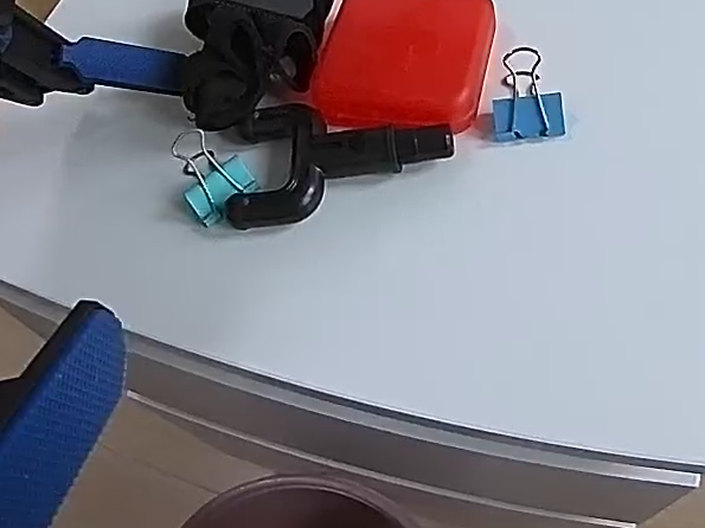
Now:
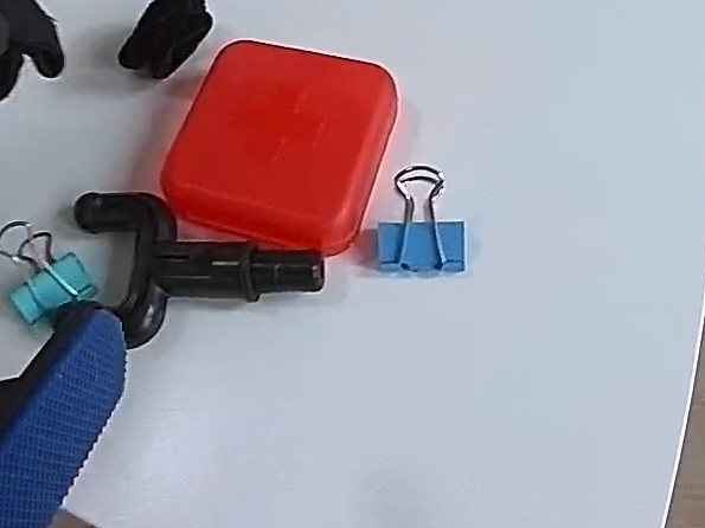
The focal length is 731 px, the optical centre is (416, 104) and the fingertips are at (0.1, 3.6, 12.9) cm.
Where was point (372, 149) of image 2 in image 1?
[481, 50]
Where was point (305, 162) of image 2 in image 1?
[429, 62]
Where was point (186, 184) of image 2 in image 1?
[332, 90]
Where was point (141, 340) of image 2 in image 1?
[302, 214]
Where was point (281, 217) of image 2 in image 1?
[415, 103]
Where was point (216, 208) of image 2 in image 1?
[359, 104]
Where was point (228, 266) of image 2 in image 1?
[375, 145]
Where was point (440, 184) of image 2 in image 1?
[538, 60]
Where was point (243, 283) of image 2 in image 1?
[389, 156]
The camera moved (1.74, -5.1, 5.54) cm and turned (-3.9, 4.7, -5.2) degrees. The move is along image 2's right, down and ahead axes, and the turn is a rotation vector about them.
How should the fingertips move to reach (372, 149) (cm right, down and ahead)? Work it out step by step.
In image 1: (481, 50)
Lens distortion: small
With the camera's turn undone = (481, 50) rotated by (3.9, -4.7, 5.2) degrees = (428, 3)
Disparity in y = 3 − 149 = -146 px
Pixels from centre = 3 − 104 = -101 px
Depth = (focal length × move down − pixels from centre × move ahead) / disparity = (731 × (-5.1) − (-101) × 5.54) / (-146) = (-3728.1 − (-559.54)) / (-146) = -3168.56 / (-146) = 21.7 cm
Right of the camera = (x − centre x) × depth / focal length = (372 − 416) × 21.7 / 731 = -1.3 cm
Down from the camera = (y − centre y) × depth / focal length = (149 − 104) × 21.7 / 731 = 1.3 cm
Offset = (right, down, depth) − fingertips = (-1.3, 1.3, 21.7) − (0.1, 3.6, 12.9) = (-1.4, -2.3, 8.8) cm
Between the fingers? no
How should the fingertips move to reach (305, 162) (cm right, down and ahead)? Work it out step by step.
In image 1: (429, 62)
Lens distortion: small
With the camera's turn undone = (429, 62) rotated by (3.9, -4.7, 5.2) degrees = (375, 10)
Disparity in y = 10 − 162 = -152 px
Pixels from centre = 10 − 104 = -94 px
Depth = (focal length × move down − pixels from centre × move ahead) / disparity = (731 × (-5.1) − (-94) × 5.54) / (-152) = (-3728.1 − (-520.76)) / (-152) = -3207.34 / (-152) = 21.1 cm
Right of the camera = (x − centre x) × depth / focal length = (305 − 416) × 21.1 / 731 = -3.2 cm
Down from the camera = (y − centre y) × depth / focal length = (162 − 104) × 21.1 / 731 = 1.7 cm
Offset = (right, down, depth) − fingertips = (-3.2, 1.7, 21.1) − (0.1, 3.6, 12.9) = (-3.3, -1.9, 8.2) cm
Between the fingers? no
